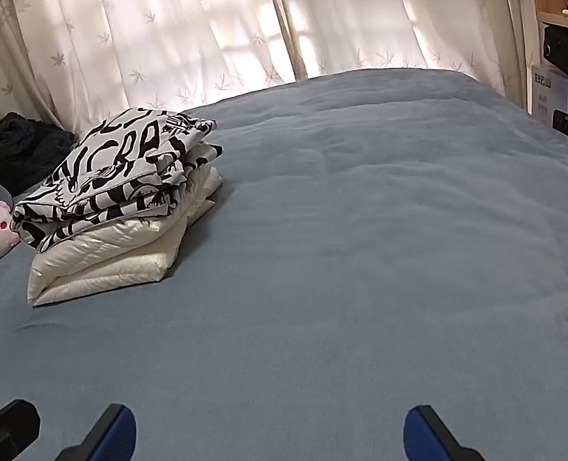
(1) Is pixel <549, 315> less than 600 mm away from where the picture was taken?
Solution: yep
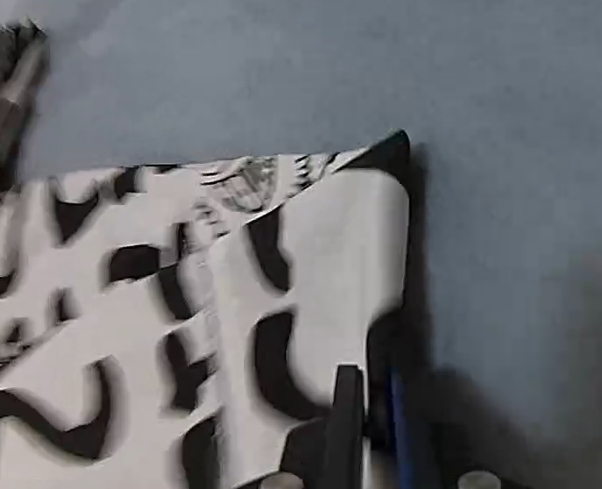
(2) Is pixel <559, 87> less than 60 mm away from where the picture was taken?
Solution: nope
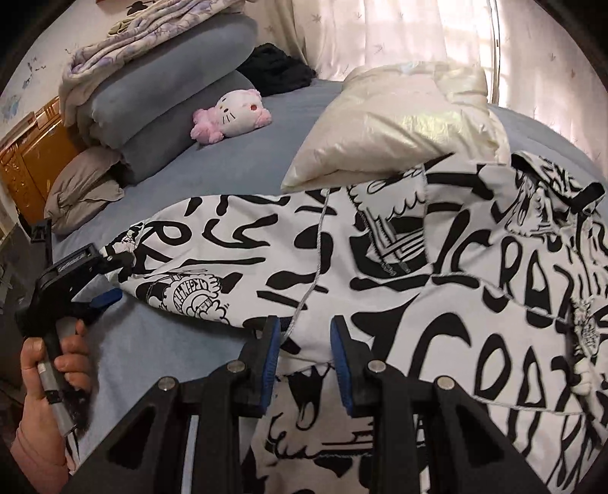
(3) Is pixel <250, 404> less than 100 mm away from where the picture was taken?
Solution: yep
